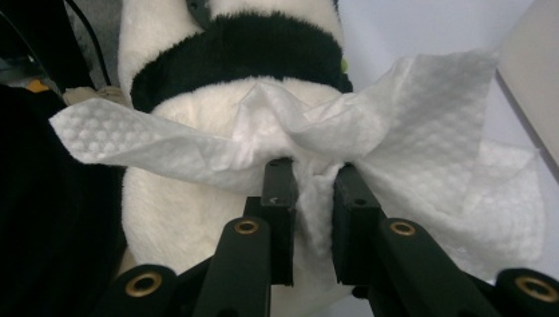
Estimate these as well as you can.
How far away does the plush at (242, 44) sit from the point where this was shot? Roughly is fine. Don't use digits.
One hundred thirty-six millimetres
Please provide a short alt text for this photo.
A black gripper holds a crumpled white wipe against a black-and-white plush toy.
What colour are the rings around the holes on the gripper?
Gold or brass
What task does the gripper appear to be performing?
Wiping a soft toy
What is the distance between the wipe at (408, 113) and the plush at (242, 44), measured point to point? Roughly is fine. Don't use digits.
Eighty-seven millimetres
